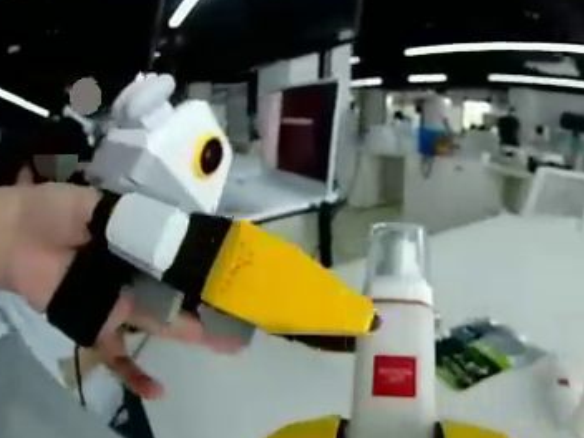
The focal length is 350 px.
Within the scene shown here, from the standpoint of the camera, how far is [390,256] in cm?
13.6

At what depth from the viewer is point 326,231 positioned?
3.042ft

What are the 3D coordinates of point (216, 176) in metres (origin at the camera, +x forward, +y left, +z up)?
(0.206, 0.046, 0.025)

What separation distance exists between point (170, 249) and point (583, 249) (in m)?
0.999

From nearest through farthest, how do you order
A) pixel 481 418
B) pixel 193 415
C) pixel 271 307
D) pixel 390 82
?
pixel 271 307 → pixel 481 418 → pixel 193 415 → pixel 390 82

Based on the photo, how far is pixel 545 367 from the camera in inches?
12.94

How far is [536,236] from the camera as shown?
0.818 meters

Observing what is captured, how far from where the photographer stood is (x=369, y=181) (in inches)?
149.51

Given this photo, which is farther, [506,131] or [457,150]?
[506,131]

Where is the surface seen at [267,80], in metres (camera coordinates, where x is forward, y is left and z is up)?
(4.622, 0.423, 1.897)

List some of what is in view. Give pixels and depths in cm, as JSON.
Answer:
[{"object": "white pump bottle", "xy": [390, 384], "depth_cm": 10.0}]

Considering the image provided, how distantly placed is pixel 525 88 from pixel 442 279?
166.79 inches

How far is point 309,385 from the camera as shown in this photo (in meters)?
0.375

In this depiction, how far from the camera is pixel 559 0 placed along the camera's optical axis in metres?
2.405

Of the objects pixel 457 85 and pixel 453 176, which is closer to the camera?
pixel 453 176

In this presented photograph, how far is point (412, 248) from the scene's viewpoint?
13.7 centimetres

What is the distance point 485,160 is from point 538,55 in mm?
2261

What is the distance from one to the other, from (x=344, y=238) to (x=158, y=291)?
3.001m
